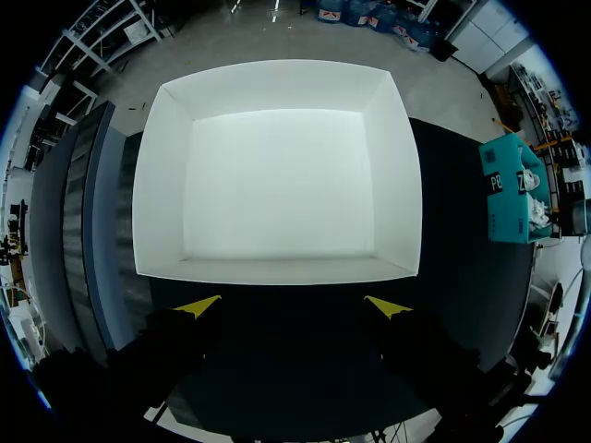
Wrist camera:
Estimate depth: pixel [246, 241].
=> 0.344 meters
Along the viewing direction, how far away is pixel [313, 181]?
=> 0.345 meters
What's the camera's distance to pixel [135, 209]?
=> 0.203 meters
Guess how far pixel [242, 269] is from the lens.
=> 0.264 meters
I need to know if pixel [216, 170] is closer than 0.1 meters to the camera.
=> no
